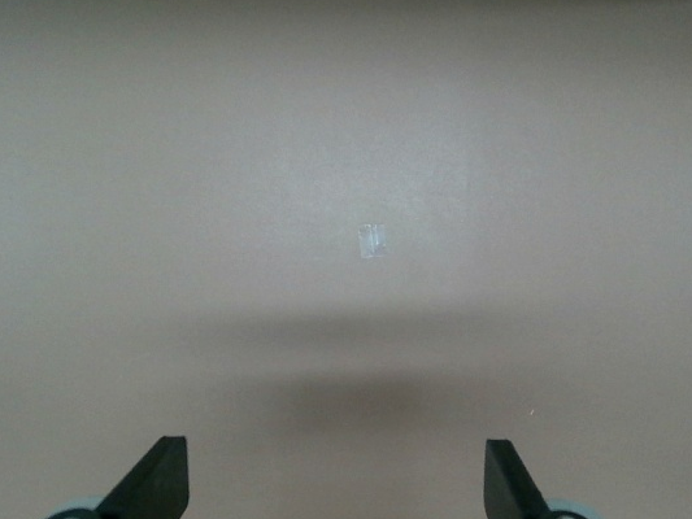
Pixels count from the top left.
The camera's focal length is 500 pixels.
**Checking: how far is the spot at (379, 398) from my camera right now? Give it in centimetres. Reply in plain English.**
Maybe 47.0 cm.

**Give me the depth of the spot at (222, 145). Give it in centimetres. Reply in plain English.**
Depth: 47.0 cm.

**Say the depth of the spot at (673, 170). Give it in centimetres. Reply in plain English.**
Close to 45.0 cm.

